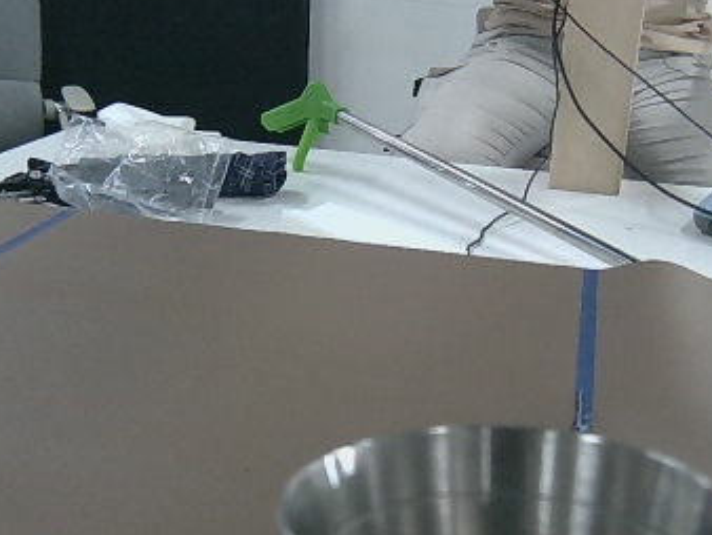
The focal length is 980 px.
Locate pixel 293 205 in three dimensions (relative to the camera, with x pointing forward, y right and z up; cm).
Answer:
(116.5, -7.3, 7.3)

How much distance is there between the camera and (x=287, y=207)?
1164 mm

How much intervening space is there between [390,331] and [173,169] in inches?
21.79

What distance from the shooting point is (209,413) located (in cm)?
47.9

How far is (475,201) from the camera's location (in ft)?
3.976

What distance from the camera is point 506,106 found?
1547 millimetres

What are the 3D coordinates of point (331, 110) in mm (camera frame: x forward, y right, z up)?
(1257, -30, 200)

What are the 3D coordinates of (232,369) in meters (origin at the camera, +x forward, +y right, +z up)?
(0.524, -0.065, -0.054)

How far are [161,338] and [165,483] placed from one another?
0.150 meters

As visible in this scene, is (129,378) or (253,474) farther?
(129,378)

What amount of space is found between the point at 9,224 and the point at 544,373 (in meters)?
0.426

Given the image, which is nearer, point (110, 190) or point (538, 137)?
point (110, 190)

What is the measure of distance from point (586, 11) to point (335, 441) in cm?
90.3

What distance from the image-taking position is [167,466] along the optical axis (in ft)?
1.420

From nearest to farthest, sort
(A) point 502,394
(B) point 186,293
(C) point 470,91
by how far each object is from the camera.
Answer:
(A) point 502,394 < (B) point 186,293 < (C) point 470,91

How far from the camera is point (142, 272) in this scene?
2.143 ft

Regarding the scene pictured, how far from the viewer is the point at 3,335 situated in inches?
21.83

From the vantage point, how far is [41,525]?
0.391m

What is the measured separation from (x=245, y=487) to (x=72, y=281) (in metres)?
0.268

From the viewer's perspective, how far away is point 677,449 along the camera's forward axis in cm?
45.8

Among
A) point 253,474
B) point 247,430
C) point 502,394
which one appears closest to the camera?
point 253,474

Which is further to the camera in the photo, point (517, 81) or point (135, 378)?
point (517, 81)

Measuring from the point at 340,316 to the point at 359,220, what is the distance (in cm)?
47.4
